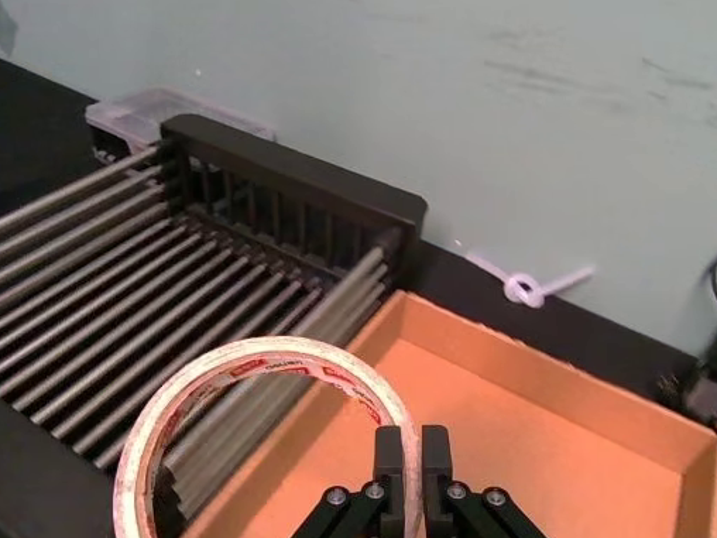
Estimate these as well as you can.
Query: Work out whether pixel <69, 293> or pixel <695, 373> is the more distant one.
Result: pixel <69, 293>
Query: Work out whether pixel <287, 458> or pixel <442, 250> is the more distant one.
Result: pixel <442, 250>
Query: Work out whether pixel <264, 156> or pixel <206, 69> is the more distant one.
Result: pixel <206, 69>
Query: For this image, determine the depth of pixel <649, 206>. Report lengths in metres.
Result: 0.346 m
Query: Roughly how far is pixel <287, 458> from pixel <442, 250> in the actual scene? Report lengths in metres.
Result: 0.235 m
